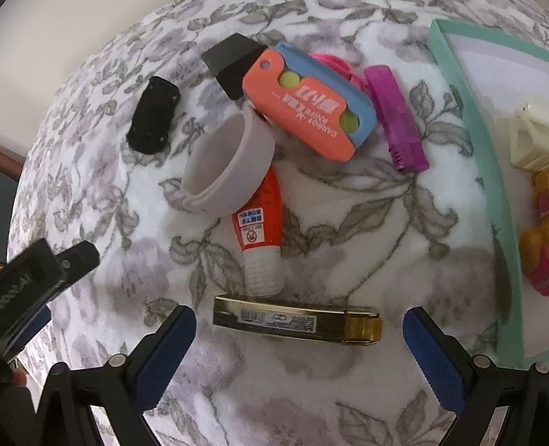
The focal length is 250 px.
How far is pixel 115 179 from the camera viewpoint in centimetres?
19.4

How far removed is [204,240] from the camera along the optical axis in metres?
0.151

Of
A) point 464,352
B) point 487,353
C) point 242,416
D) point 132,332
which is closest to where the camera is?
point 464,352

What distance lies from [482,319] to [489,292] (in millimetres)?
16

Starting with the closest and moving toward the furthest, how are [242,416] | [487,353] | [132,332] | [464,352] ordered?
[464,352] → [487,353] → [242,416] → [132,332]

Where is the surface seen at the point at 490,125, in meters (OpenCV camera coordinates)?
(0.140, -0.068, 0.109)

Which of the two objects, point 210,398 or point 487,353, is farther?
point 210,398

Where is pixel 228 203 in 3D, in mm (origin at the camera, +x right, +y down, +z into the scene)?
(-22, -10, 119)

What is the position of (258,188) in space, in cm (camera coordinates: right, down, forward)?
(-0.8, -1.7, 12.5)

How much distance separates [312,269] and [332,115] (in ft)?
0.260

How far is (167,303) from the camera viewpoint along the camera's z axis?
0.149 meters

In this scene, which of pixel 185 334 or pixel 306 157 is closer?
pixel 185 334

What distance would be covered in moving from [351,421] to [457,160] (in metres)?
0.164

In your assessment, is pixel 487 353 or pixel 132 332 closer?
pixel 487 353

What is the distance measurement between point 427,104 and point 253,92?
4.38 inches

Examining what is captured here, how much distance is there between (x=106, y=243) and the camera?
18.0 cm

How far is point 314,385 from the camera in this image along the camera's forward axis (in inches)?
4.42

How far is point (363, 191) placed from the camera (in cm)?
12.9

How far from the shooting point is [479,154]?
0.103 meters

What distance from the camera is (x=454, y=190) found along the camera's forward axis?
11.3 cm

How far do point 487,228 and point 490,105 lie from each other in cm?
9.2

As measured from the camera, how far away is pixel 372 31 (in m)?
0.150

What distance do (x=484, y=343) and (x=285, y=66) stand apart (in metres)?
0.183
